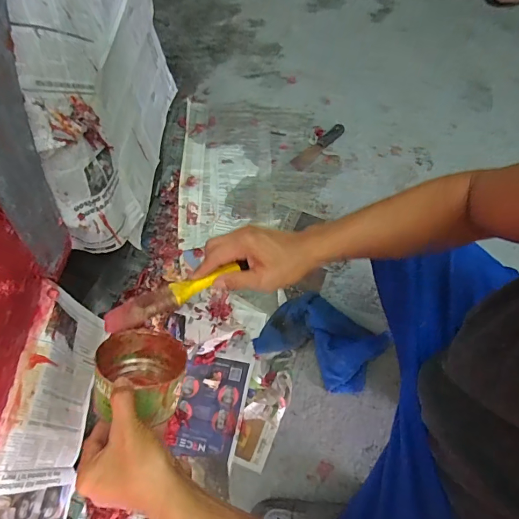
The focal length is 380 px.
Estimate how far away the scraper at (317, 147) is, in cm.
110.6
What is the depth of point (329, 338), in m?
0.791
